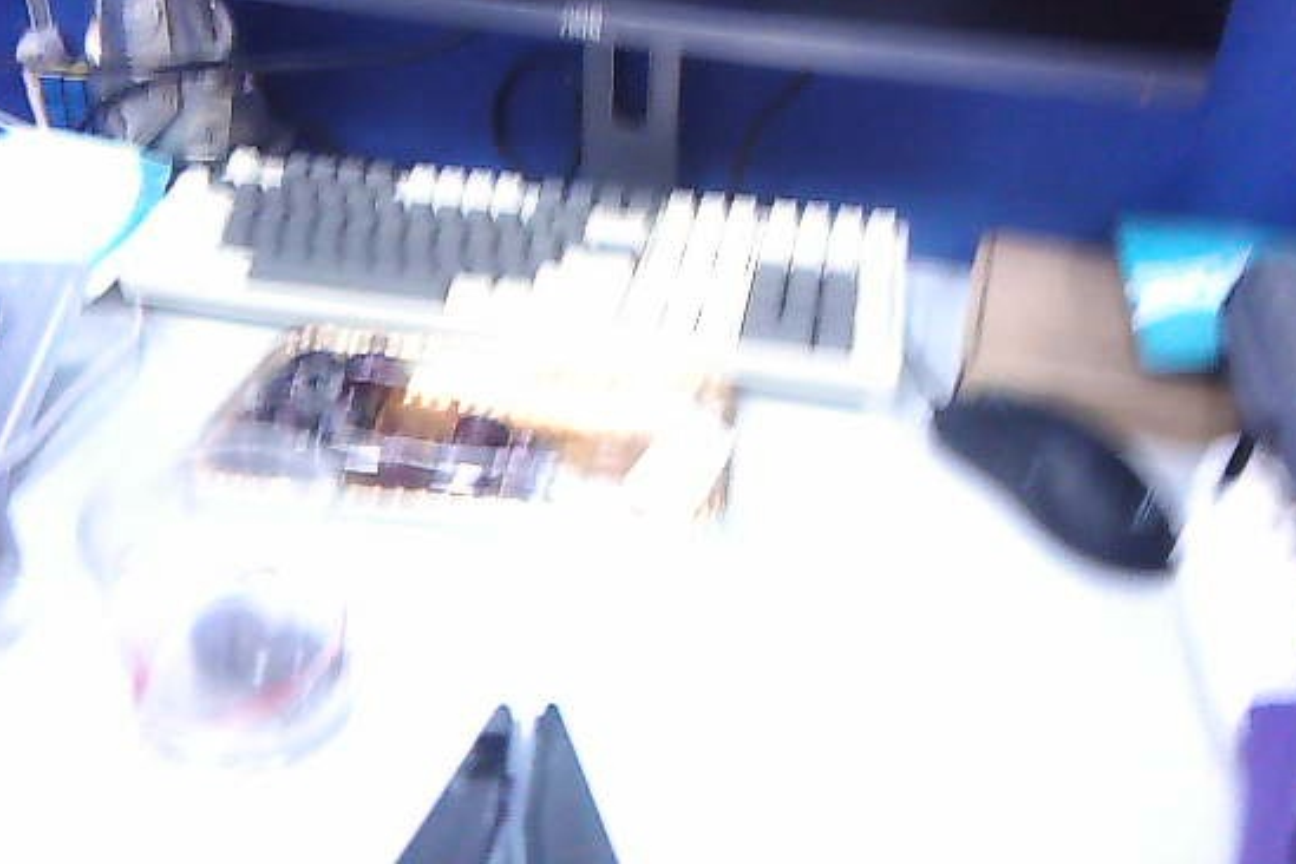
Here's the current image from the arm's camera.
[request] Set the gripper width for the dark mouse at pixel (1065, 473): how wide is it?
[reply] 1.8 inches
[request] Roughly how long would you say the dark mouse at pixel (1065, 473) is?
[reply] 4.4 inches
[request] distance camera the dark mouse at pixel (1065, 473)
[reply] 18.5 inches
